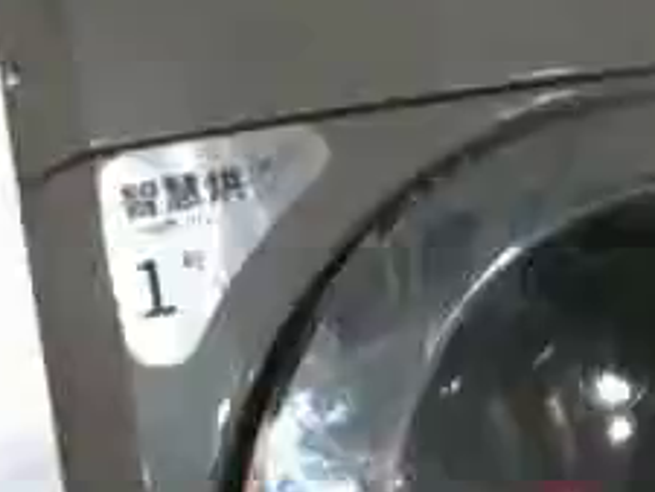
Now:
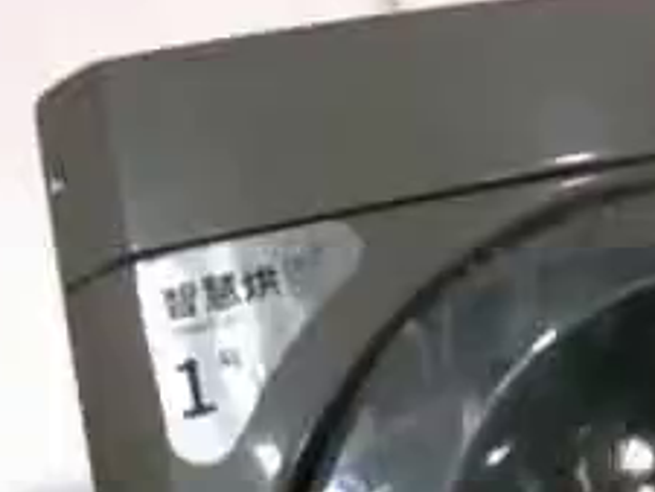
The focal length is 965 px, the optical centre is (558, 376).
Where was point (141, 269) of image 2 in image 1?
[101, 166]
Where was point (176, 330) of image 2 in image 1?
[135, 230]
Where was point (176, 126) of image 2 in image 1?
[138, 20]
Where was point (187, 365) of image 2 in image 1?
[147, 265]
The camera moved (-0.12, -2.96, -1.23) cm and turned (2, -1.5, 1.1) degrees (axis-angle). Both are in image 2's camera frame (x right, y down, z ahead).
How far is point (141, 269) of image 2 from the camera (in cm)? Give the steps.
Same point in image 1: (101, 166)
Lens distortion: small
With the camera's turn undone = (101, 166) rotated by (-2, 1.5, -1.1) degrees = (131, 212)
Shift in y = 212 - 269 = -57 px
Pixels from centre = 212 - 376 = -164 px
Depth = (focal length * move down - pixels from centre * move ahead) / shift = (965 * (-2.96) - (-164) * (-1.23)) / (-57) = (-2856.4 - 201.72) / (-57) = -3058.12 / (-57) = 53.7 cm
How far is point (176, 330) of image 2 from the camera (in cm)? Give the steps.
Same point in image 1: (135, 230)
Lens distortion: small
With the camera's turn undone = (135, 230) rotated by (-2, 1.5, -1.1) degrees = (164, 273)
Shift in y = 273 - 330 = -57 px
Pixels from centre = 273 - 376 = -103 px
Depth = (focal length * move down - pixels from centre * move ahead) / shift = (965 * (-2.96) - (-103) * (-1.23)) / (-57) = (-2856.4 - 126.69) / (-57) = -2983.09 / (-57) = 52.3 cm
